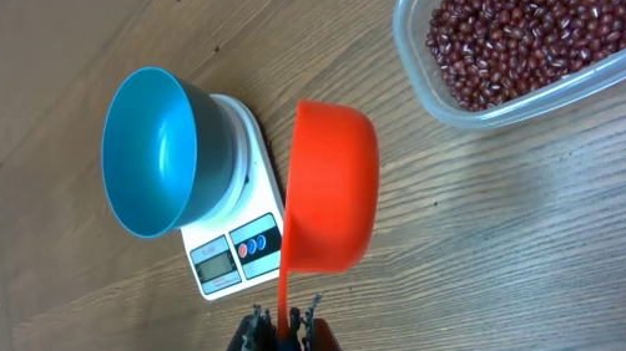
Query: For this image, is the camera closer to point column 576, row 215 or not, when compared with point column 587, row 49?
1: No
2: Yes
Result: 1
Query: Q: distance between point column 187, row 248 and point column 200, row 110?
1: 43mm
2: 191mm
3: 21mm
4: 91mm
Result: 2
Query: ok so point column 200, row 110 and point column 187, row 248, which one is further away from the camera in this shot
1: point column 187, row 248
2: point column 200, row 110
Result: 1
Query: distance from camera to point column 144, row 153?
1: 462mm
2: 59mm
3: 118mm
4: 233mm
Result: 1
